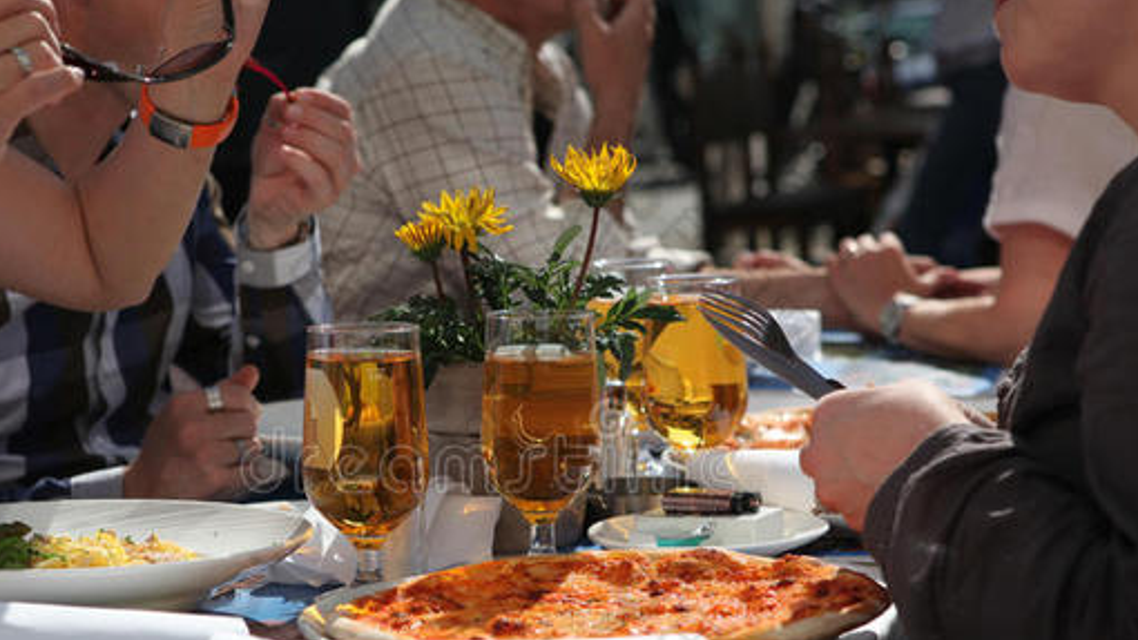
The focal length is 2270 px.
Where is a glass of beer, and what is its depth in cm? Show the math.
Position in the image: (364, 431)
Edges: (362, 324), (367, 580)
Size in the image = sqrt((367 - 362)^2 + (580 - 324)^2) = 256 px
Actual size ≈ 14.6 cm
Depth = focal length * actual size / size in the image = 2270 * 14.6 / 256 = 129.5 cm
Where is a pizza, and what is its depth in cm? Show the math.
Position in the image: (616, 598)
Edges: (313, 607), (884, 594)
Size in the image = sqrt((884 - 313)^2 + (607 - 594)^2) = 571 px
Actual size ≈ 30.6 cm
Depth = focal length * actual size / size in the image = 2270 * 30.6 / 571 = 121.6 cm
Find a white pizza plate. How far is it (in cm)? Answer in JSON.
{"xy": [355, 592], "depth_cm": 124.3}
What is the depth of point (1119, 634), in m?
1.016
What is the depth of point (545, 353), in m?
1.312
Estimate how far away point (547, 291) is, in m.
1.414
